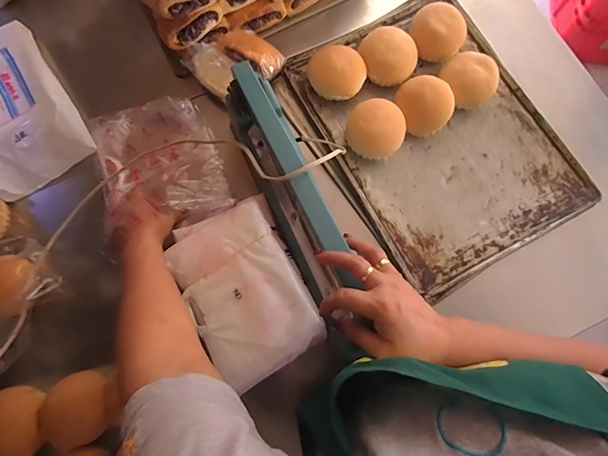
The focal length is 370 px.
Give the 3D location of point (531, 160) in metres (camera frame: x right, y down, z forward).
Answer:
(0.367, -0.108, 0.599)

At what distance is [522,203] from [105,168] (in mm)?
666

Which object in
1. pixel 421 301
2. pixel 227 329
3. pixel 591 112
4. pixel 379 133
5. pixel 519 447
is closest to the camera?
pixel 519 447

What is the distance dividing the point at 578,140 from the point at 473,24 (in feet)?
0.896

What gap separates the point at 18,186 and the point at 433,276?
26.13 inches

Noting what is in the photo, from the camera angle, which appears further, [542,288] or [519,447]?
[542,288]

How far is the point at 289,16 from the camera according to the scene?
2.201 feet

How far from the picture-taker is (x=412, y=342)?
333 mm

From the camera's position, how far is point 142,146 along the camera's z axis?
59.3 centimetres

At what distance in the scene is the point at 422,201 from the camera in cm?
58.7

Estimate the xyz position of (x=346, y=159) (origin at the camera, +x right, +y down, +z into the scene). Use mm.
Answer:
(68, -109, 596)

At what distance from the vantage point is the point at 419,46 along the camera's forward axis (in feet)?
1.988

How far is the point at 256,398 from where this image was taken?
2.257ft

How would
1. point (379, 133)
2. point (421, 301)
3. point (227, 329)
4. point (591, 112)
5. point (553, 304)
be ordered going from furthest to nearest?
point (553, 304) > point (591, 112) > point (379, 133) > point (227, 329) > point (421, 301)

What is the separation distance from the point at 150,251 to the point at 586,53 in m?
1.803

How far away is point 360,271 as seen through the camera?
370mm

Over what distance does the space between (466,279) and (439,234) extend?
0.251 feet

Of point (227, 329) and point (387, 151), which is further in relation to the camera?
point (387, 151)

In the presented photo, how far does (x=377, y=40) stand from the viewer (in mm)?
590

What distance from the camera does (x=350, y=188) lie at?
0.590 metres

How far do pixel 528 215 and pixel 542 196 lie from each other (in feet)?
0.134

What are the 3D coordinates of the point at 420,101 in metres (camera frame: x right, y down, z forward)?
(0.176, -0.193, 0.565)

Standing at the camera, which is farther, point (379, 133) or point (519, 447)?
point (379, 133)
